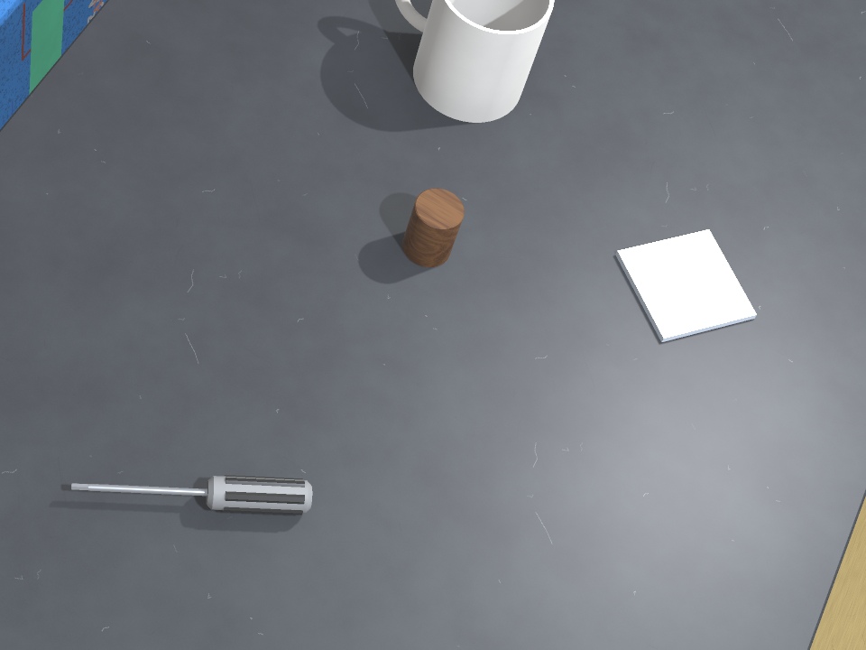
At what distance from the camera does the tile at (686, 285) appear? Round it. It's roughly 1.3m from the lens.
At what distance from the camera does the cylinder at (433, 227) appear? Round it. About 1.2m from the camera.
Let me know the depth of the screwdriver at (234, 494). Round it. I'd estimate 1.1m.
